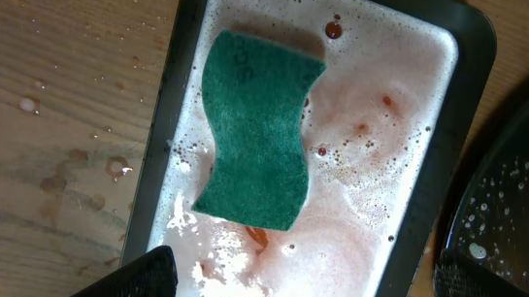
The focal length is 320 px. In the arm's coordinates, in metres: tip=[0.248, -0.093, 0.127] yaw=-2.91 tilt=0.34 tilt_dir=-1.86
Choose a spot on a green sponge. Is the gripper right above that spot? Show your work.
Green sponge: pixel (259, 76)
Going straight down, the gripper lands at: (273, 172)
Gap right in the picture ≈ -0.009 m
Gap up in the picture ≈ 0.064 m
Picture right, in the arm's axes = (cos(yaw), sin(yaw)) = (cos(-2.91), sin(-2.91)) = (-0.973, -0.230)
Picture up, in the arm's axes = (-sin(yaw), cos(yaw)) = (0.230, -0.973)
Move = gap right * picture right + gap up * picture up = -0.009 * (-0.973, -0.230) + 0.064 * (0.230, -0.973) = (0.023, -0.060) m
Goal = tip + move = (0.248, -0.093) + (0.023, -0.060) = (0.271, -0.153) m
Length of the move = sqrt(0.023^2 + (-0.060)^2) = 0.064 m
Lined up (within 0.02 m)? 0.064 >= 0.02, so no
